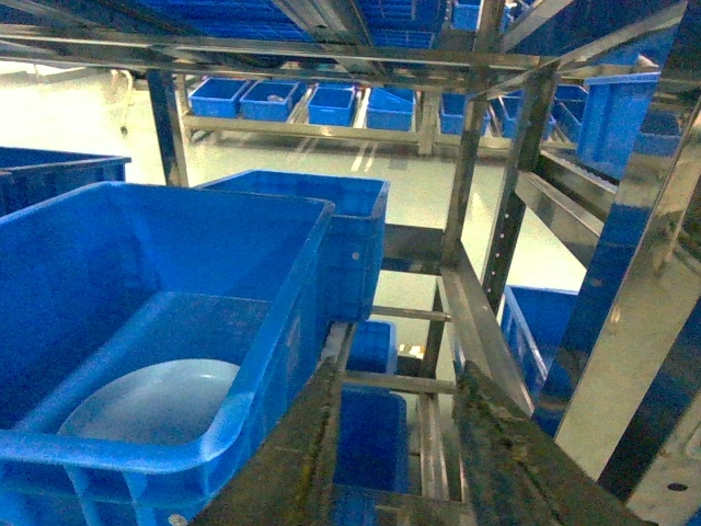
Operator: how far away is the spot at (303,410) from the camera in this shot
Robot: ~7.9cm.
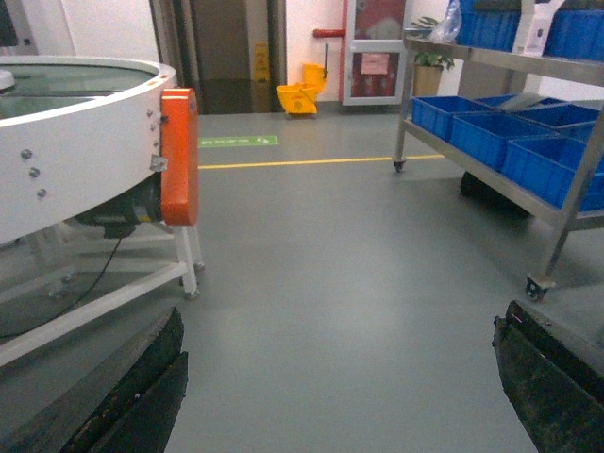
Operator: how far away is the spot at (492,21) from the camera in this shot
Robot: ~191.5cm.
